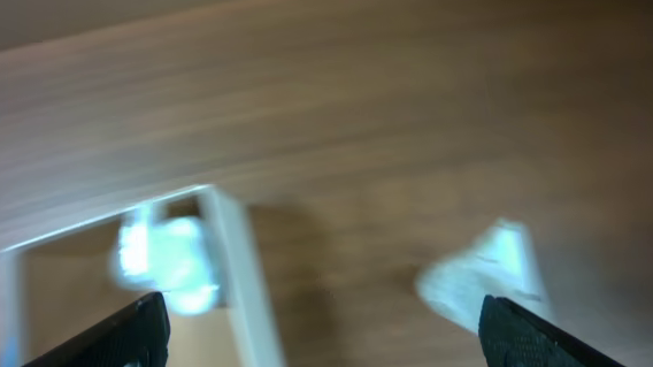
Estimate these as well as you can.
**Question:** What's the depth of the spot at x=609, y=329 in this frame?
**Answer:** ~14.2 in

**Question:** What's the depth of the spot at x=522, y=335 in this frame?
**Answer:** ~3.0 in

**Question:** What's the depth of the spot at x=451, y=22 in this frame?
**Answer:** ~18.1 in

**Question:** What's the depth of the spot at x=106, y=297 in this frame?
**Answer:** ~15.9 in

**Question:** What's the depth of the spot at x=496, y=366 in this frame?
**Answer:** ~3.5 in

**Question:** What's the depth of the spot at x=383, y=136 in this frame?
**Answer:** ~16.9 in

